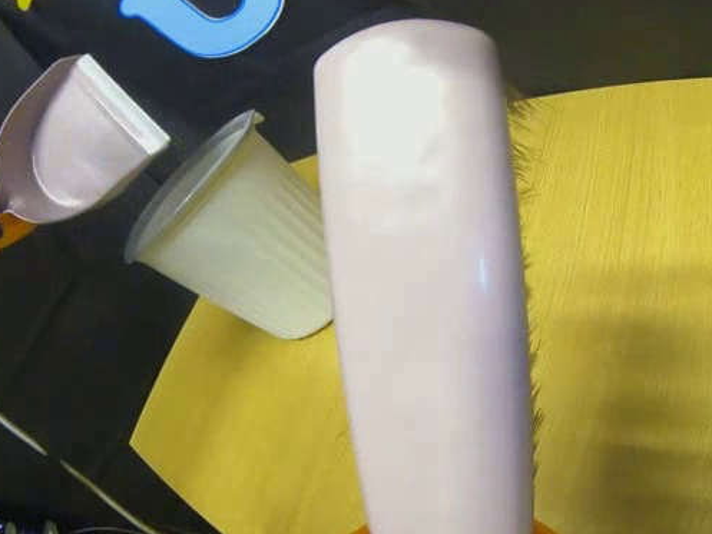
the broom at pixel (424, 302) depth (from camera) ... 0.080 m.
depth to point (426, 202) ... 0.080 m.
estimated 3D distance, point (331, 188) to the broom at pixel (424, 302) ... 0.031 m.
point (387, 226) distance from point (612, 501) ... 0.239 m.
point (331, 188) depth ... 0.090 m.
